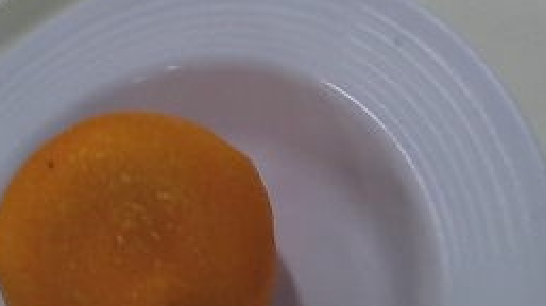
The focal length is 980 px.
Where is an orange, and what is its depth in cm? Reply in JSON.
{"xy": [132, 249], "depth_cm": 21.7}
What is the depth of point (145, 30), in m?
0.29
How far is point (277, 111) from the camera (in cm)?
26.9
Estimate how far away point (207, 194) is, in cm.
22.3
